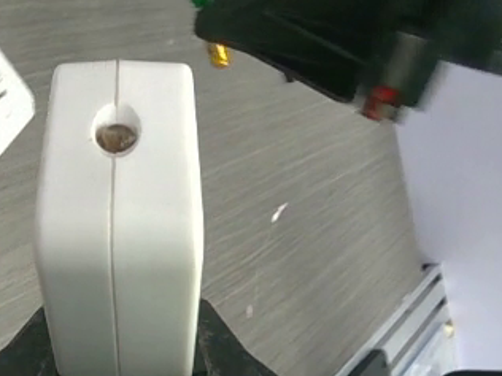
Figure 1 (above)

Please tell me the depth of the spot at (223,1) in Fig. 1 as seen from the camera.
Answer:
About 30.6 cm
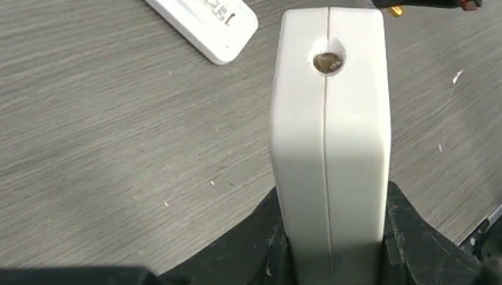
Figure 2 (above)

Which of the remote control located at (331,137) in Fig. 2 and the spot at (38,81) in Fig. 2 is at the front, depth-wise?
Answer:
The remote control located at (331,137) in Fig. 2
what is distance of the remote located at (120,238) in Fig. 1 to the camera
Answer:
About 7.7 cm
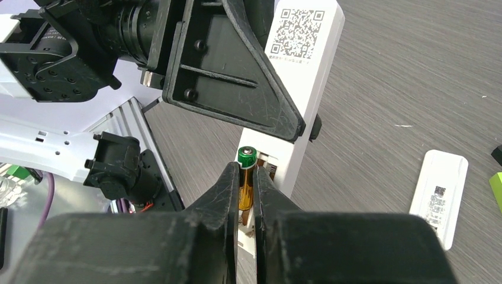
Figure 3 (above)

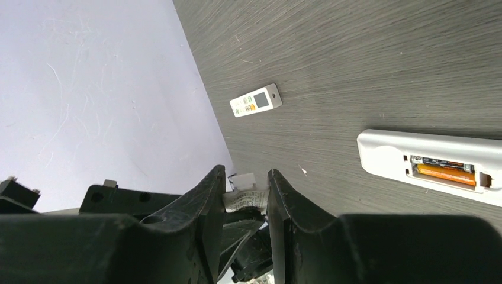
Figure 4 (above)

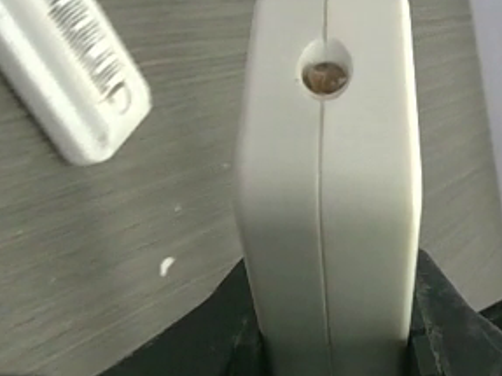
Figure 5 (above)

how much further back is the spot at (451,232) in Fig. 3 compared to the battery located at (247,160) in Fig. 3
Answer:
About 16.6 cm
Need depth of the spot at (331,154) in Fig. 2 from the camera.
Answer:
About 8.1 cm
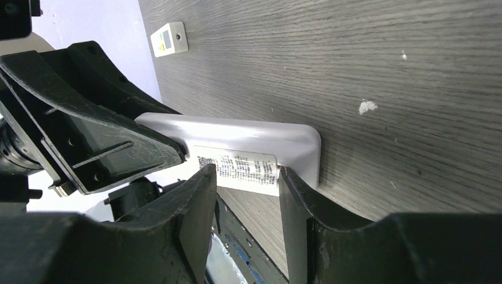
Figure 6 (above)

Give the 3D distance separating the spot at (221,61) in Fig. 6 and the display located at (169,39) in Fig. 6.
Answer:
About 11.8 cm
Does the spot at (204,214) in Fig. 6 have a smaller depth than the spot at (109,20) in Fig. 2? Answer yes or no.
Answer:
Yes
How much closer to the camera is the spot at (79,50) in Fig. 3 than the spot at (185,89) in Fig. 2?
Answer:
14.3 cm
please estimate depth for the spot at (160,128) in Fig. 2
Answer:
About 33.6 cm
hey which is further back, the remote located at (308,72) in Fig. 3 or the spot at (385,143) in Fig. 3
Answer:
The spot at (385,143) in Fig. 3
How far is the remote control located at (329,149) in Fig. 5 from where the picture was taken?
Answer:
About 8.1 cm
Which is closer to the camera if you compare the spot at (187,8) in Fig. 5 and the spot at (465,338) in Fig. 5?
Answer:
The spot at (465,338) in Fig. 5
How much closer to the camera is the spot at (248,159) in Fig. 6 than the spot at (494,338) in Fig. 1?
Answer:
67.3 cm
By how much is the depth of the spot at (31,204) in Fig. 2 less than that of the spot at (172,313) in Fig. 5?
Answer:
5.7 cm
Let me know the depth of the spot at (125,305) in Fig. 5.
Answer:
About 32.8 cm
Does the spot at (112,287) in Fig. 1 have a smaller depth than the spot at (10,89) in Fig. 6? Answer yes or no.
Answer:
Yes
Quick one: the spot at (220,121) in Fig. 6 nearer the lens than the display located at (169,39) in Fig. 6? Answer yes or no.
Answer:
Yes
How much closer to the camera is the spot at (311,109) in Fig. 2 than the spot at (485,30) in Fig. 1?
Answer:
18.7 cm
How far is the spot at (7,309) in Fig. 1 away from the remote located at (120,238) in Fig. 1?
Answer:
About 26.1 cm
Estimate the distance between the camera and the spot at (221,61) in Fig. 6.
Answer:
About 24.8 cm
